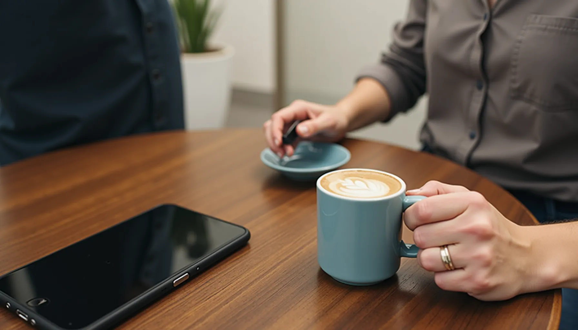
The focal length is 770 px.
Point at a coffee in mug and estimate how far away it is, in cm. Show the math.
Location: (361, 184)
Endpoints: (319, 182), (401, 185)
Span in pixels = √((401 − 319)² + (185 − 182)²) = 82 px
Real span ≈ 7.9 cm
Distance = focal length × real span / span in pixels = 770 × 7.9 / 82 = 74.2 cm
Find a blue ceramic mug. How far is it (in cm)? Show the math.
Location: (362, 225)
Endpoints: (361, 169), (362, 284)
Span in pixels = √((362 − 361)² + (284 − 169)²) = 115 px
Real span ≈ 11.0 cm
Distance = focal length × real span / span in pixels = 770 × 11.0 / 115 = 73.7 cm
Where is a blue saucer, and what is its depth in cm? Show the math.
Location: (308, 160)
Endpoints: (263, 162), (351, 155)
Span in pixels = √((351 − 263)² + (162 − 155)²) = 88 px
Real span ≈ 11.7 cm
Distance = focal length × real span / span in pixels = 770 × 11.7 / 88 = 102.4 cm
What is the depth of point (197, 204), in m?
0.92
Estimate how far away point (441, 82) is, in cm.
112.6
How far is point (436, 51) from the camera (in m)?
1.10
